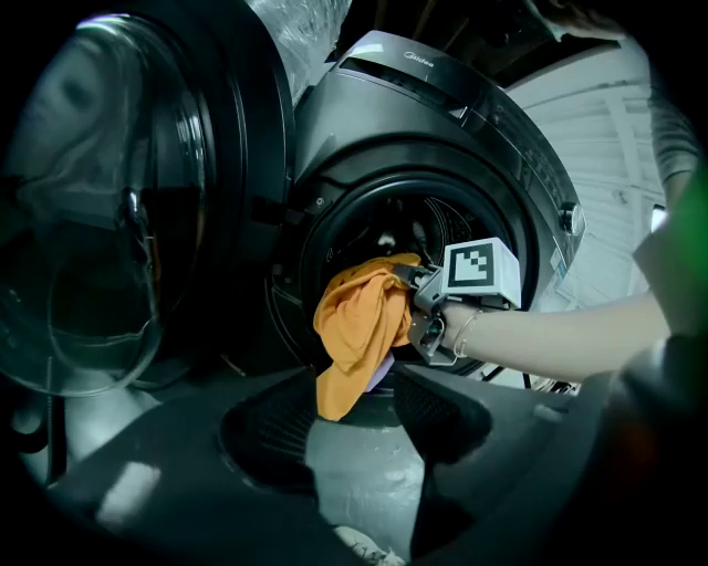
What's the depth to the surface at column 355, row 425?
Around 452 mm.

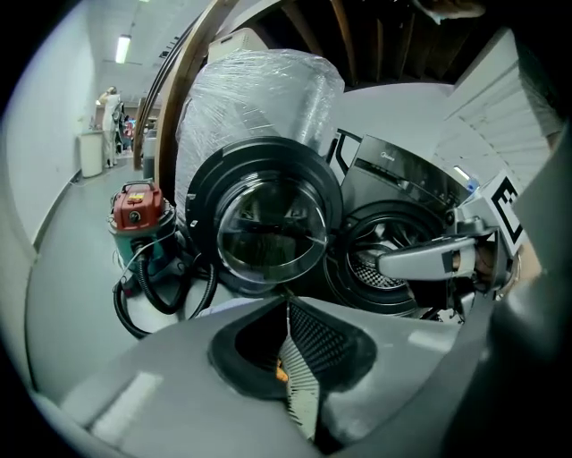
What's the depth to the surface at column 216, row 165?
Around 265 mm.

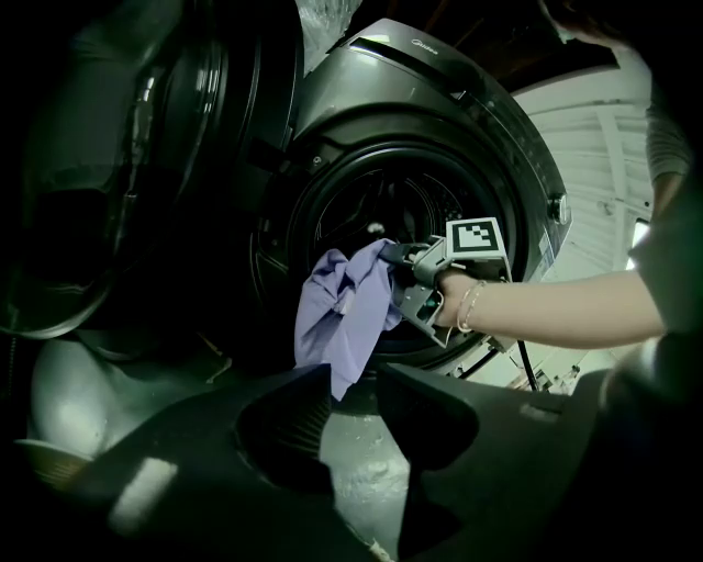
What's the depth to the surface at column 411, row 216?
Around 632 mm.

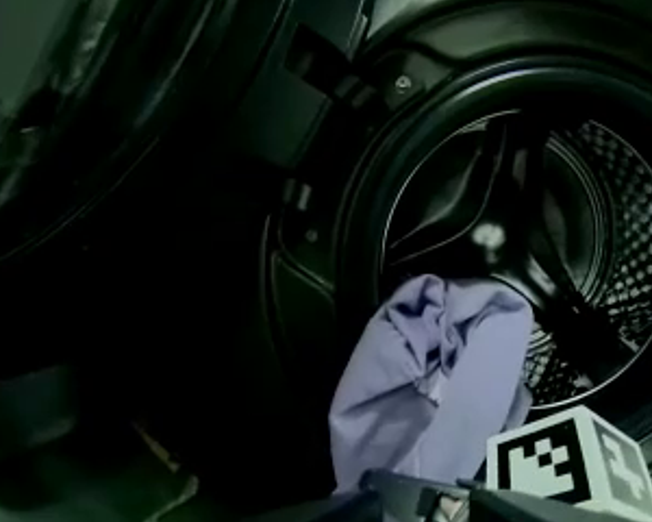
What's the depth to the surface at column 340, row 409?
Around 252 mm.

